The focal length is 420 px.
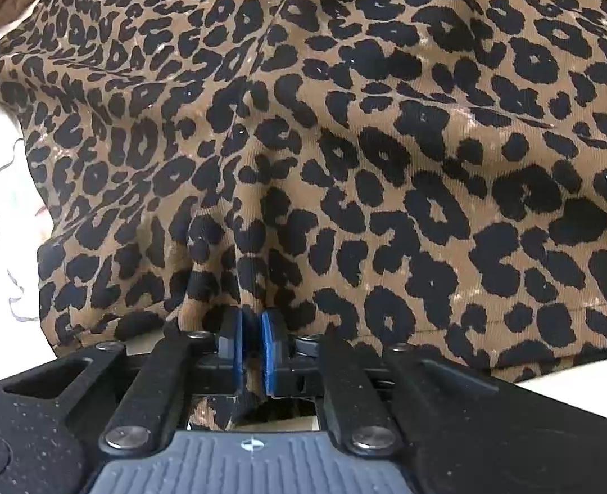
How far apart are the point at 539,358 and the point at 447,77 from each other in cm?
13.5

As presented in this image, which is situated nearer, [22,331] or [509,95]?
[509,95]

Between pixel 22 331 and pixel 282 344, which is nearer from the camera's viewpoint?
pixel 282 344

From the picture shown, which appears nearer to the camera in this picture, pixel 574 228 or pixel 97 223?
pixel 574 228

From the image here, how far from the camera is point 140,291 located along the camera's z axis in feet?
0.667

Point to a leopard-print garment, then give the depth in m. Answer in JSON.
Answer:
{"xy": [371, 89], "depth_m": 0.183}

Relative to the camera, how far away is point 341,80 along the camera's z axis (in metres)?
0.185

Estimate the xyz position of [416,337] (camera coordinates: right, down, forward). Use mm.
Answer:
(48, 39, 173)

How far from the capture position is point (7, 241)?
0.261 meters

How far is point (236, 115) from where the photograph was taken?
0.661ft

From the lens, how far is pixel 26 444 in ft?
0.157

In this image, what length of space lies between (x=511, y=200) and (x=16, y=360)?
0.317m

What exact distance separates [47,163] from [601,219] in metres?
0.328

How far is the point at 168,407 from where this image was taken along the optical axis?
0.065 meters

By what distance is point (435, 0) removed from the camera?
179mm

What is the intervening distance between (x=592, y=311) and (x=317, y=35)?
190 mm

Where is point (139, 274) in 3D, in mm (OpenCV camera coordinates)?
(-83, 15, 203)

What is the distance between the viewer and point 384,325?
177mm
